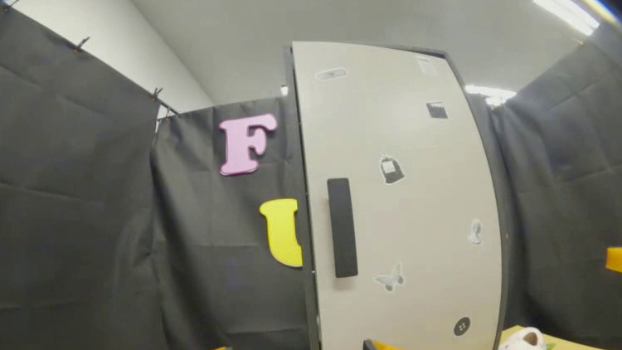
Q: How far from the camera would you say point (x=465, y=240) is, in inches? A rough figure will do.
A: 16 inches.
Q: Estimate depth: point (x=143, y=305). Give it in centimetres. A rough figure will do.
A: 76 centimetres.
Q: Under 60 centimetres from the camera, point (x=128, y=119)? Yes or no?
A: No.
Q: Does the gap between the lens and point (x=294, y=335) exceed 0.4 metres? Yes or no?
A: Yes.
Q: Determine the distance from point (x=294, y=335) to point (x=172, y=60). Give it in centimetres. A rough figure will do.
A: 280 centimetres.
